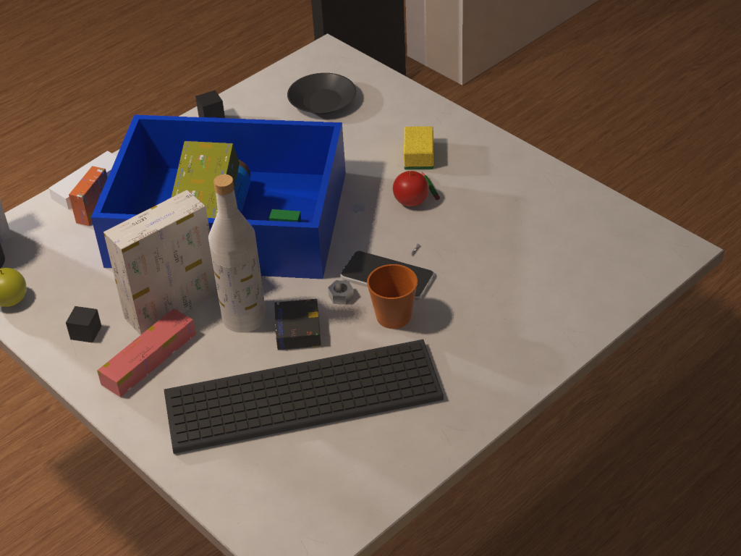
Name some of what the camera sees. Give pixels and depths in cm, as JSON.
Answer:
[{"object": "box", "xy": [297, 324], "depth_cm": 219.9}, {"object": "plate", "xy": [321, 93], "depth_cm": 272.6}]

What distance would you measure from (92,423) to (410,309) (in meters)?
0.553

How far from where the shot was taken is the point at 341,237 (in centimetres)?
239.8

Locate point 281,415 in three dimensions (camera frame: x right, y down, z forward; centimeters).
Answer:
(-14.0, 21.6, 207.1)

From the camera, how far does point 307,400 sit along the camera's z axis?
209.0cm

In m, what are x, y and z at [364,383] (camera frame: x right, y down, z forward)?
(-0.010, 0.169, 2.112)

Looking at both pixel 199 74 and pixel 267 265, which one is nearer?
pixel 267 265

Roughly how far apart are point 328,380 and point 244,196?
47.3cm

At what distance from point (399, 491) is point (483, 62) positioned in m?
2.188

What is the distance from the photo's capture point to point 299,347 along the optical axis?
2.197 m

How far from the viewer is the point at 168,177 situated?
8.347ft

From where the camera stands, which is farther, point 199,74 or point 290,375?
point 199,74

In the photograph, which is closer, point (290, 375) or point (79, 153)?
point (290, 375)

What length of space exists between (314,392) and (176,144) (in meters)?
0.667

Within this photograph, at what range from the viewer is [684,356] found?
306.6 centimetres

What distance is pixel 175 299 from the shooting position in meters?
2.242

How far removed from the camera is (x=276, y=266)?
7.583ft

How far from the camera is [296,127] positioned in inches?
96.82
